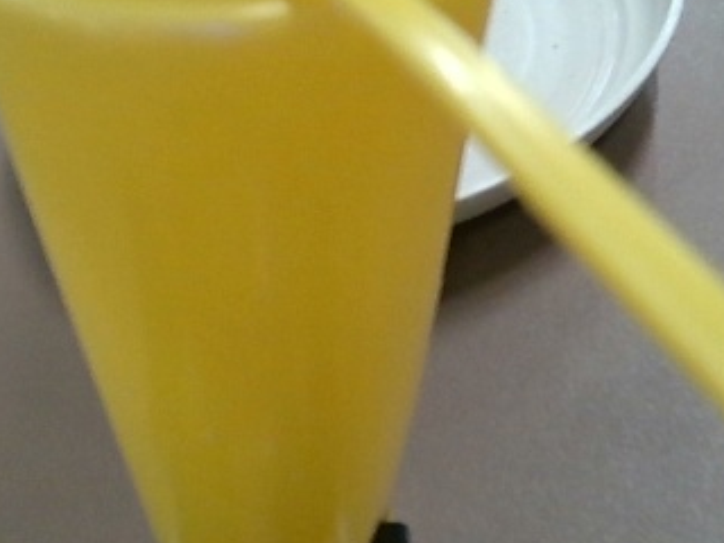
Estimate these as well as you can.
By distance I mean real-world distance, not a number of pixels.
Please estimate how far the spot at pixel (553,53) lies from the spot at pixel (82,121). Answer in a sentence.

Measured in 3D, the distance from the spot at pixel (553,53) to the spot at pixel (82,121) is 19.2 centimetres.

From the viewpoint of this shot, is the spot at pixel (73,464) under 10 centimetres away?

No

Can you tell how far the spot at pixel (553,53) is from the camera? Answer in a sentence.

The distance from the camera to the spot at pixel (553,53) comes out to 24.4 centimetres.

how much behind the spot at pixel (358,177) is the spot at pixel (460,222)
Answer in a sentence.

The spot at pixel (460,222) sits deeper in the scene than the spot at pixel (358,177), by 14.0 centimetres.

Measure the straight-line distance from the spot at pixel (73,464) to the spot at pixel (464,50). Answer in a sentence.

The straight-line distance between the spot at pixel (73,464) and the spot at pixel (464,50) is 15.1 centimetres.

What's the distance between the spot at pixel (261,483) and the spot at pixel (358,177)? Reply in plain English.

Straight-line distance, the spot at pixel (261,483) to the spot at pixel (358,177): 4.2 centimetres.

